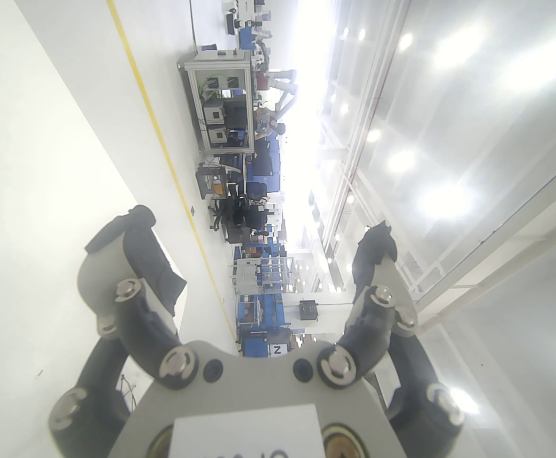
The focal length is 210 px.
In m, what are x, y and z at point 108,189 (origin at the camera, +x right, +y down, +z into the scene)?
(-0.379, -0.089, 0.437)

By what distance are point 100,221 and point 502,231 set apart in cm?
445.9

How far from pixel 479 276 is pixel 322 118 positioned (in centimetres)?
462.8

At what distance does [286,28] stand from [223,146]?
3.275 m

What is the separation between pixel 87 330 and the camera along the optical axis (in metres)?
0.385

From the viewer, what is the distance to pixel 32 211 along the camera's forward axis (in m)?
0.285

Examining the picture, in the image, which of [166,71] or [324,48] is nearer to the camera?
[166,71]

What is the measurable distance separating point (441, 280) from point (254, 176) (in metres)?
3.971

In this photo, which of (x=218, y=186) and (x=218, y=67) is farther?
(x=218, y=186)

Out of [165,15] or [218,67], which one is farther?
[218,67]

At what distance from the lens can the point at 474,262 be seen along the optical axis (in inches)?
143.31

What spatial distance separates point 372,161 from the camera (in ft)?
16.992

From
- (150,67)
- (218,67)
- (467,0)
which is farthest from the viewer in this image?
(467,0)

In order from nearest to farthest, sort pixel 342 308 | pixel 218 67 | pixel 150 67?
pixel 150 67 → pixel 218 67 → pixel 342 308

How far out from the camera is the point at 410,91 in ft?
13.174

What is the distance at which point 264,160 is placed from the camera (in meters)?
3.528

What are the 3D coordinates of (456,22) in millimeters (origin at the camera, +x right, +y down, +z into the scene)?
(2603, -3043, 3154)

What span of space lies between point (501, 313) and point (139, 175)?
5557 mm

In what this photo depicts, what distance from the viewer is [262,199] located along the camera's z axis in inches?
170.45

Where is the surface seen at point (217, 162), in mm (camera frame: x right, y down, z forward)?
(-1055, -1159, 3492)

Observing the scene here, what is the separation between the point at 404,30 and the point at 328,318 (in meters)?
6.960

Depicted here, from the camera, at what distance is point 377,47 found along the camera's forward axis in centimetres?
416.2

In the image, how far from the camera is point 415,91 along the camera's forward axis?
3920 mm
